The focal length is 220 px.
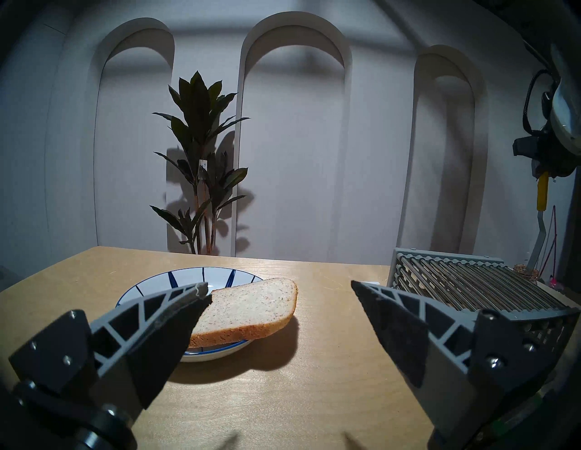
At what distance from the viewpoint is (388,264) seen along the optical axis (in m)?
1.704

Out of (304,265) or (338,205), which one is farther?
(338,205)

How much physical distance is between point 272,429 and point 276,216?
1.673 meters

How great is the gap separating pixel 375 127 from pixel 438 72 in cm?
94.6

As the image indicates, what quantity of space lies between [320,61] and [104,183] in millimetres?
2043

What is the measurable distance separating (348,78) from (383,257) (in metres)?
1.403

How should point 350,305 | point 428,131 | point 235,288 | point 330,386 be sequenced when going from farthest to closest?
point 428,131
point 350,305
point 235,288
point 330,386

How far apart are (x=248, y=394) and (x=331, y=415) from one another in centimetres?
7.6

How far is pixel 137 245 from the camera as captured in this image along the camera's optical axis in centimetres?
179.0

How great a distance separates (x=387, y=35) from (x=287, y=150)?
45.93 inches

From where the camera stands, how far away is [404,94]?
1484 mm

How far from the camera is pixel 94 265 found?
0.404 meters

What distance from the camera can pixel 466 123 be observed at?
1.713 meters

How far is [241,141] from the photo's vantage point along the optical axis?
5.560ft

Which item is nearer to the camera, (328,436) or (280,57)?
(328,436)

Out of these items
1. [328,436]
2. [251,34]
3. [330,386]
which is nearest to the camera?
[328,436]

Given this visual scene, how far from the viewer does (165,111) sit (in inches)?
63.03

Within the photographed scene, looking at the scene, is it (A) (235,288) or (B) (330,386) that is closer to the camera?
(B) (330,386)

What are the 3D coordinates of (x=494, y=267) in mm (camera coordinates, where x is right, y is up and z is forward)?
(353, -76, 316)

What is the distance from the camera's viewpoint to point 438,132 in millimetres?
1727

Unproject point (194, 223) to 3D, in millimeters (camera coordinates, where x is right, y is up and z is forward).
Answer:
(-589, -5, 1395)

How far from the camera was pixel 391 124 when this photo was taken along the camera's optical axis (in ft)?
4.994

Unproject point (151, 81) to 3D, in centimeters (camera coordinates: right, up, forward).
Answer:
(-107.6, 112.6, 155.3)
